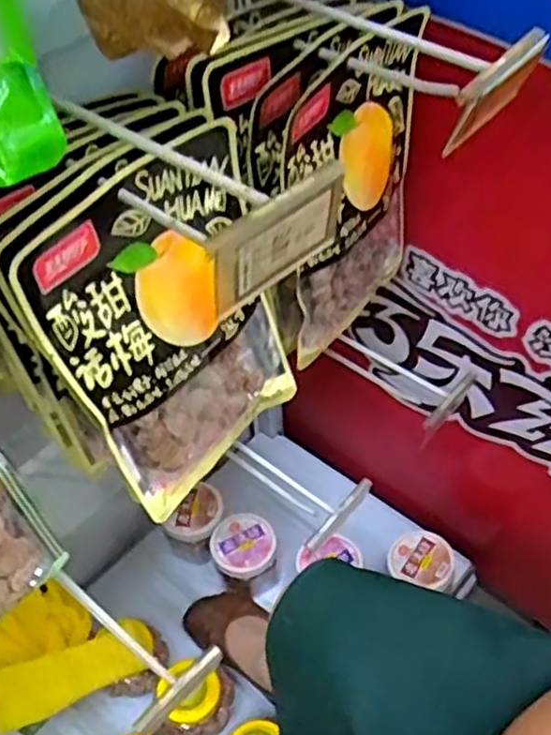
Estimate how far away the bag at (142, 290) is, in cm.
46.2
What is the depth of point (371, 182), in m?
0.517
